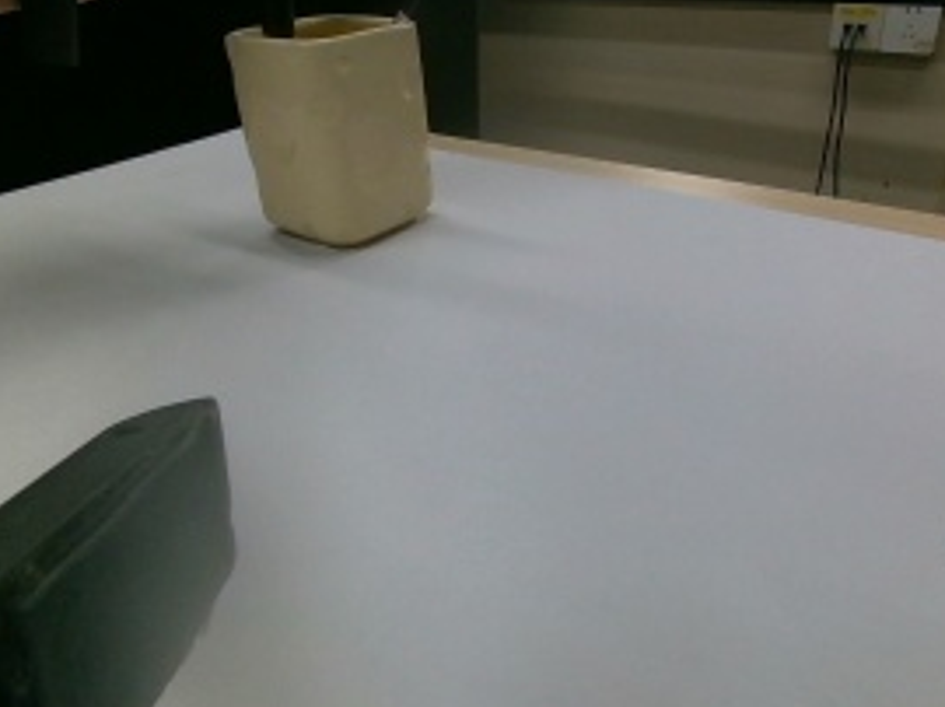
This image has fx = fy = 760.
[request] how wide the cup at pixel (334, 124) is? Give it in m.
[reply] approx. 0.098 m
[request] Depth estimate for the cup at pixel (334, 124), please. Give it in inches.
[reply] approx. 15.0 in
